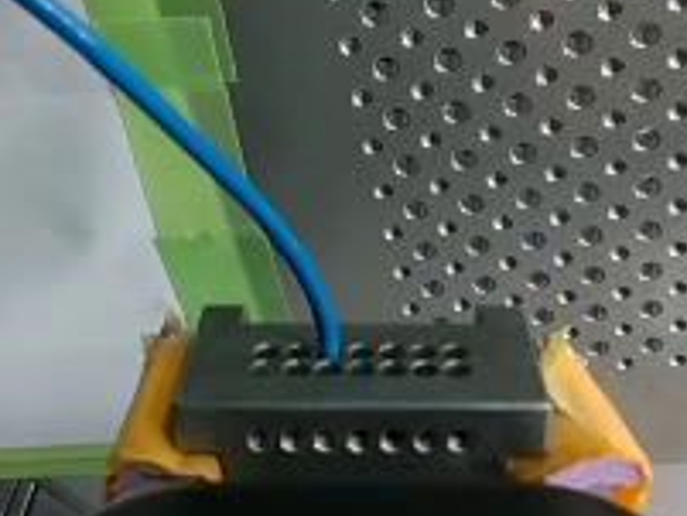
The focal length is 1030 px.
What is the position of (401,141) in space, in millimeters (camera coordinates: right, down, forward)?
(20, -40, 350)

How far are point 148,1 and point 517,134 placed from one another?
12.8 centimetres

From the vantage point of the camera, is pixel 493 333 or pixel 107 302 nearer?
pixel 493 333

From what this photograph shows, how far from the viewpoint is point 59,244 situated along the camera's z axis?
1.322 ft

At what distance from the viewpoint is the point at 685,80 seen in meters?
0.32

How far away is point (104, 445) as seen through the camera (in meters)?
0.49

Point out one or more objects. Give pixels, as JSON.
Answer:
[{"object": "blue cable", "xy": [128, 83]}]

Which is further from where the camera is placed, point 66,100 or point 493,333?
point 66,100

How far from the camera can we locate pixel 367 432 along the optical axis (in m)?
0.11

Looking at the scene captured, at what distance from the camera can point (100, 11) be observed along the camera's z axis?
32.6 cm

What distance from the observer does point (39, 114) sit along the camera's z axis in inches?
14.22

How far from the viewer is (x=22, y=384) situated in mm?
468

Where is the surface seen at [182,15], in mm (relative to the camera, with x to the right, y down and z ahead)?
(-51, -77, 324)

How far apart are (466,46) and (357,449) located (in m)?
0.23

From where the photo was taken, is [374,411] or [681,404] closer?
[374,411]

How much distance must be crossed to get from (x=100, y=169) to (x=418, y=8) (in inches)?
5.25

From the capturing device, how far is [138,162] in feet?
1.21
